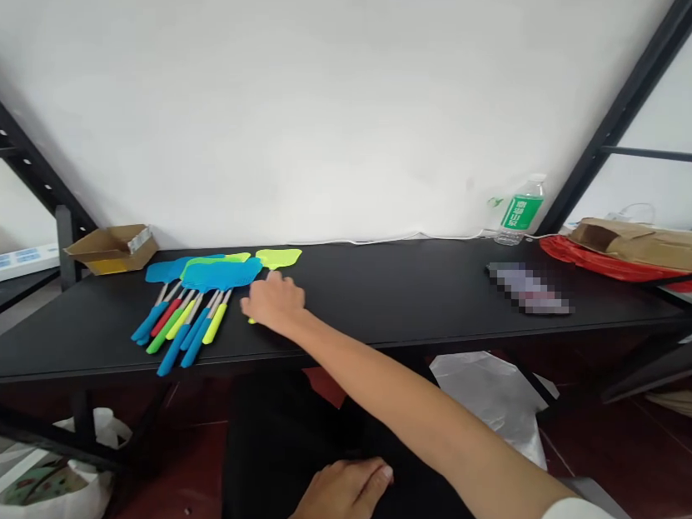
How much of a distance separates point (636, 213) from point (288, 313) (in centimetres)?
94.3

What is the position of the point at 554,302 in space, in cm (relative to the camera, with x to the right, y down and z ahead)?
(37.1, 10.2, 46.3)

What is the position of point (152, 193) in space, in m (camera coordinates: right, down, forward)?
(-0.432, -0.195, 0.605)

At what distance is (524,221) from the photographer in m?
0.64

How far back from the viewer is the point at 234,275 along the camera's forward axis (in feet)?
1.78

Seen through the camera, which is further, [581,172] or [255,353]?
[581,172]

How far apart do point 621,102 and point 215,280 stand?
0.92 metres

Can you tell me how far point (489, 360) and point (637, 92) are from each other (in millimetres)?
1201

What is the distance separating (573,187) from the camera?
0.65m

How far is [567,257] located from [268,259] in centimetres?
68.9

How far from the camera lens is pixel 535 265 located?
23.93 inches

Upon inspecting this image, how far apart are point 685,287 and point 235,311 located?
86.1 centimetres

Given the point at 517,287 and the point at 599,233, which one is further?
the point at 599,233

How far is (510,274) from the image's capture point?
501mm

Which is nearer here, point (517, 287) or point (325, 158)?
point (517, 287)

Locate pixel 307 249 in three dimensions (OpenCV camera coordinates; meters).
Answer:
(-0.099, -0.035, 0.678)

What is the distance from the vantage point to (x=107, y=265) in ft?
1.86

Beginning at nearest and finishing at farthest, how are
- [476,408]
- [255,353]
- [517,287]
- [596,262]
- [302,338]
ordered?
[302,338] < [255,353] < [517,287] < [596,262] < [476,408]

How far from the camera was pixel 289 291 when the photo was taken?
1.363 feet

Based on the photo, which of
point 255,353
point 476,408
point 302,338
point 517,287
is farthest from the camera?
point 476,408

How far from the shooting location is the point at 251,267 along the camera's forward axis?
1.875 feet

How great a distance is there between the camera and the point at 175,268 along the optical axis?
58.2 cm

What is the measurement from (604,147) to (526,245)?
0.32 meters
